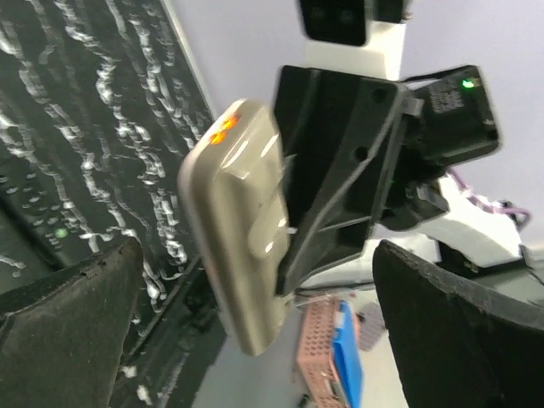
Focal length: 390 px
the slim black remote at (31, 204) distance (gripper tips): 12 inches
